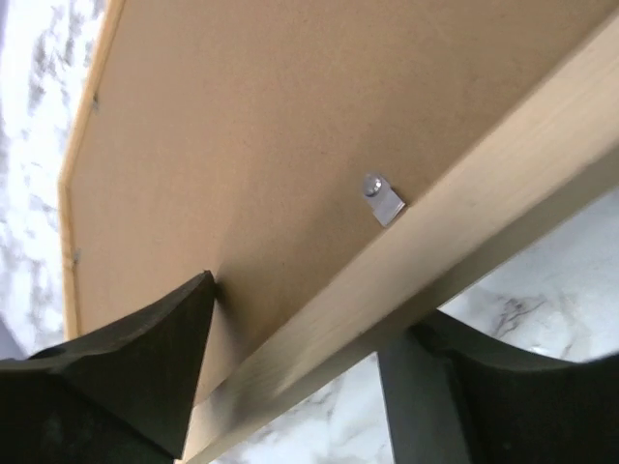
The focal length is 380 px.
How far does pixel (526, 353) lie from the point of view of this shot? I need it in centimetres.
about 7.3 centimetres
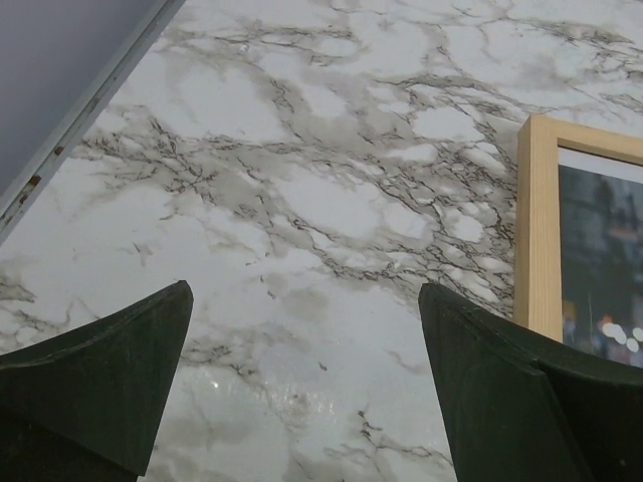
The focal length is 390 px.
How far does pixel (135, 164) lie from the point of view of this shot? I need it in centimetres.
about 28.7 centimetres
